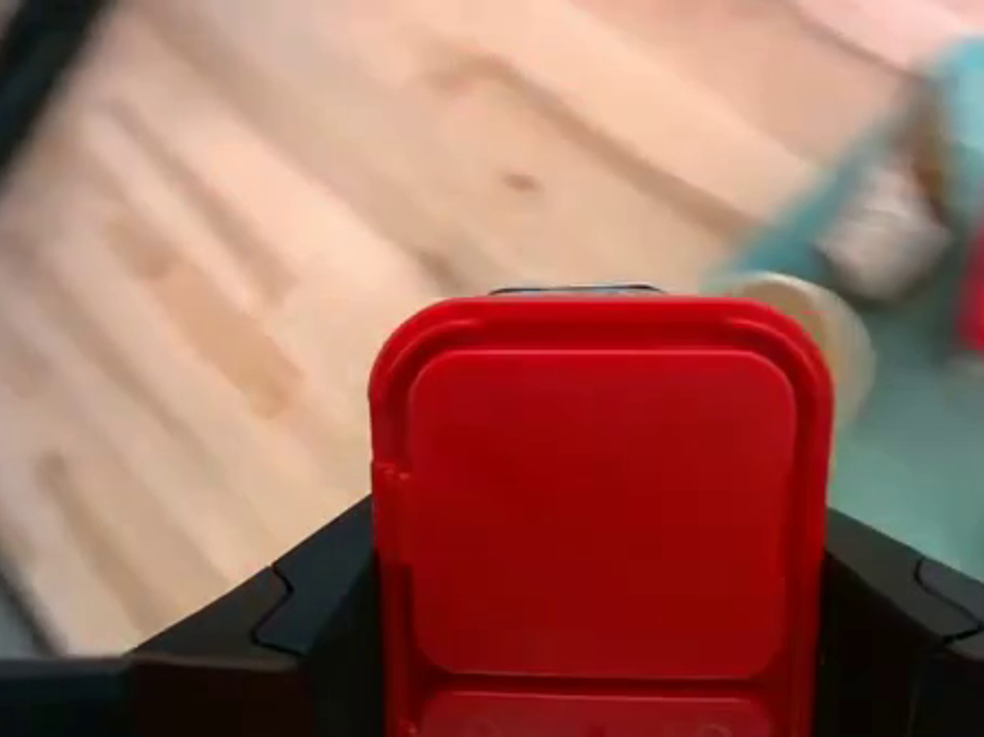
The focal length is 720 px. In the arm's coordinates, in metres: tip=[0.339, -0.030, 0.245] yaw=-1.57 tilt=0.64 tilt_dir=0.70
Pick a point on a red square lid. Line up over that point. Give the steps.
Red square lid: pixel (396, 545)
Where the gripper would land: (588, 510)
Offset right in the image ≈ -0.007 m
Offset up in the image ≈ -0.001 m
Image right, in the arm's axes = (cos(yaw), sin(yaw)) = (cos(-1.57), sin(-1.57)) = (0.001, -1.000)
Image up, in the arm's axes = (-sin(yaw), cos(yaw)) = (1.000, 0.001)
Move = offset right * image right + offset up * image up = -0.007 * (0.001, -1.000) + (-0.001) * (1.000, 0.001) = (-0.001, 0.007) m
New position = tip + move = (0.339, -0.030) + (-0.001, 0.007) = (0.338, -0.023) m
Distance to move = sqrt((-0.001)^2 + 0.007^2) = 0.007 m
Lined up to begin with (within 0.02 m)? 0.007 < 0.02, so yes
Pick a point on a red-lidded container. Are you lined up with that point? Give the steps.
Red-lidded container: pixel (602, 515)
Where the gripper would land: (588, 510)
Offset right in the image ≈ 0.014 m
Offset up in the image ≈ 0.002 m
Image right, in the arm's axes = (cos(yaw), sin(yaw)) = (cos(-1.57), sin(-1.57)) = (0.001, -1.000)
Image up, in the arm's axes = (-sin(yaw), cos(yaw)) = (1.000, 0.001)
Move = offset right * image right + offset up * image up = 0.014 * (0.001, -1.000) + 0.002 * (1.000, 0.001) = (0.002, -0.014) m
New position = tip + move = (0.339, -0.030) + (0.002, -0.014) = (0.341, -0.044) m
Distance to move = sqrt(0.002^2 + (-0.014)^2) = 0.014 m
Lined up (within 0.02 m)? 0.014 < 0.02, so yes
